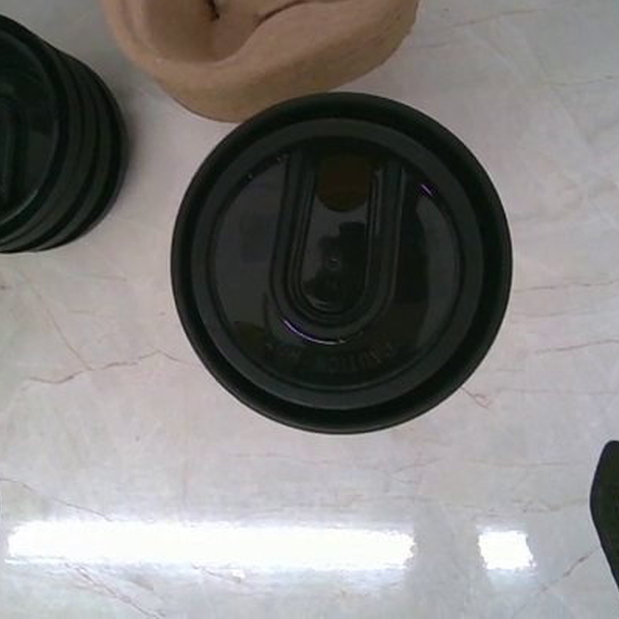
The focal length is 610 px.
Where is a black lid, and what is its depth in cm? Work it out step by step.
Location: (343, 238)
Opposite edges: (172, 254), (508, 271)
Apparent size = √((508 − 172)² + (271 − 254)²) = 336 px
Actual size ≈ 8.6 cm
Depth = focal length × actual size / apparent size = 610 × 8.6 / 336 = 15.6 cm
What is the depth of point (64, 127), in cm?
22.2
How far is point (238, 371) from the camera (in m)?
0.158
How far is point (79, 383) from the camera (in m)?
0.284
